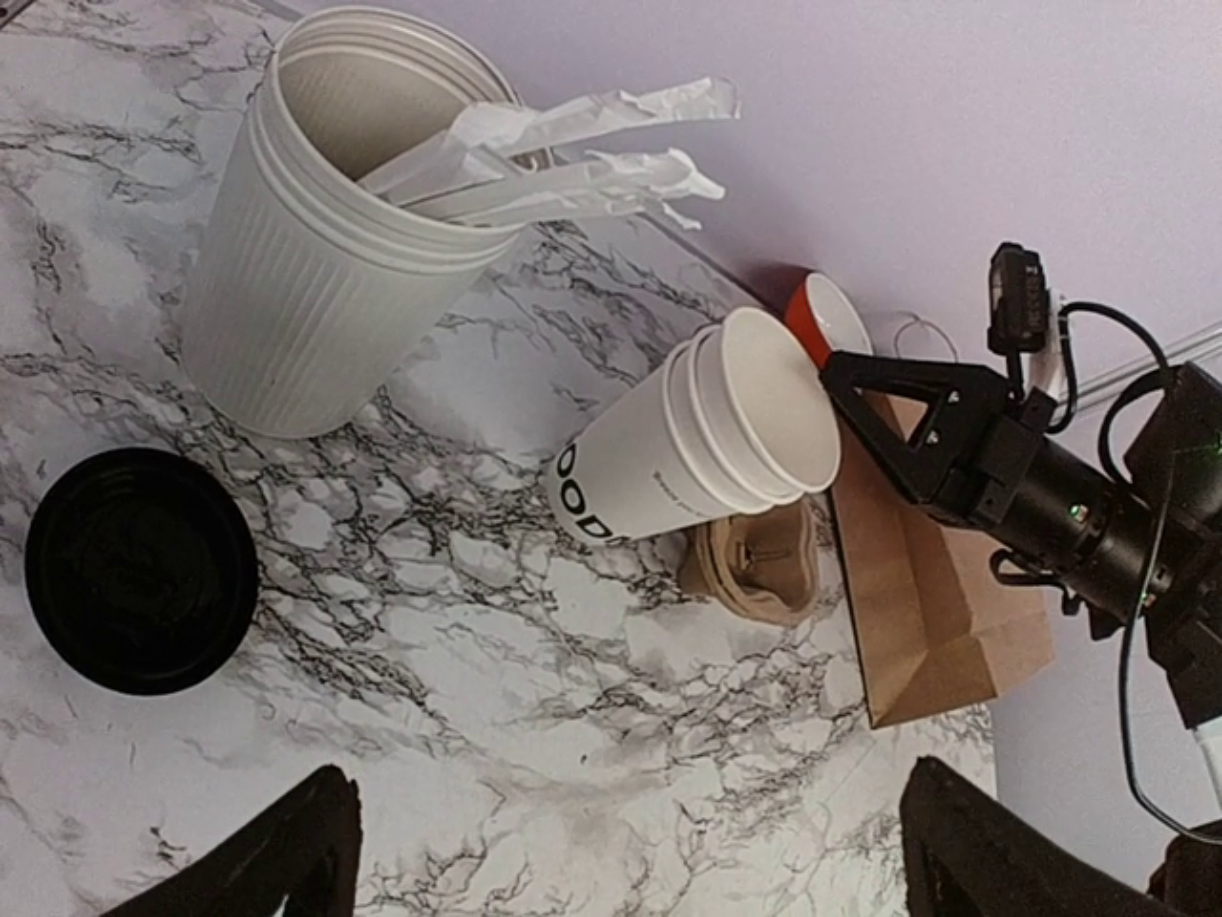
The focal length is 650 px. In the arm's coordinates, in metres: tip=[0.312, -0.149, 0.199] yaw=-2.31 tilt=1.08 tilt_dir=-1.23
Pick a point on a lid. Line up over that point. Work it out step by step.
Lid: at (142, 568)
Going straight down, the gripper lands at: (313, 764)
Gap right in the image ≈ -0.082 m
Gap up in the image ≈ 0.062 m
Image right, in the arm's axes = (cos(yaw), sin(yaw)) = (cos(-2.31), sin(-2.31)) = (-0.674, -0.739)
Image up, in the arm's axes = (-sin(yaw), cos(yaw)) = (0.739, -0.674)
Move = gap right × image right + gap up × image up = -0.082 × (-0.674, -0.739) + 0.062 × (0.739, -0.674) = (0.101, 0.019) m
Goal = tip + move = (0.312, -0.149) + (0.101, 0.019) = (0.413, -0.130) m
Distance to move = √(0.101² + 0.019²) = 0.103 m
Lined up before the move (within 0.02 m)? 0.103 ≥ 0.02, so no
